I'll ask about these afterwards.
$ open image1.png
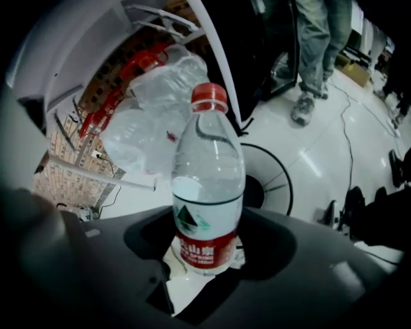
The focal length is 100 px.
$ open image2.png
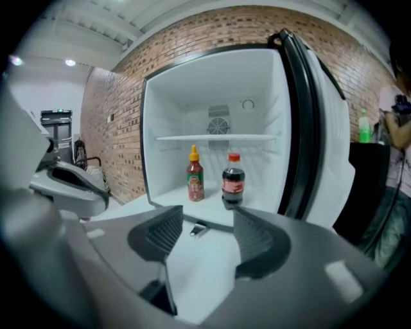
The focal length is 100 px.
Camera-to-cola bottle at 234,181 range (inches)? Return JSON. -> {"estimate_in": 8.9}
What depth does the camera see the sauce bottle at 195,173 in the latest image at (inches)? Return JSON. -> {"estimate_in": 11.2}
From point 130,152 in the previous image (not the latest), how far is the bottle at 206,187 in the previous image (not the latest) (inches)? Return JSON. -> {"estimate_in": 13.1}
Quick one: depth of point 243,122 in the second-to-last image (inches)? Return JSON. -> {"estimate_in": 21.4}
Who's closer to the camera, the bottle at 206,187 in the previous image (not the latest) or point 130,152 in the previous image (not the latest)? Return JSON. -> {"estimate": "bottle at 206,187 in the previous image (not the latest)"}
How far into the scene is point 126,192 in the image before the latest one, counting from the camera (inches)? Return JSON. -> {"estimate_in": 32.4}
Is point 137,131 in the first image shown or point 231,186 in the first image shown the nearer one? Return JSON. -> {"estimate": "point 231,186 in the first image shown"}
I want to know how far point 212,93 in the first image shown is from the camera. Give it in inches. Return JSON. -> {"estimate_in": 2.5}
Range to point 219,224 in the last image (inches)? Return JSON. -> {"estimate_in": 8.7}
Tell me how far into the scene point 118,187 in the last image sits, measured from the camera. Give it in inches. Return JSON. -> {"estimate_in": 47.8}
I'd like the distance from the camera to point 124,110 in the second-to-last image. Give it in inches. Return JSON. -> {"estimate_in": 11.5}
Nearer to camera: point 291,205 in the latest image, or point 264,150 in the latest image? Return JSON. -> {"estimate": "point 291,205 in the latest image"}
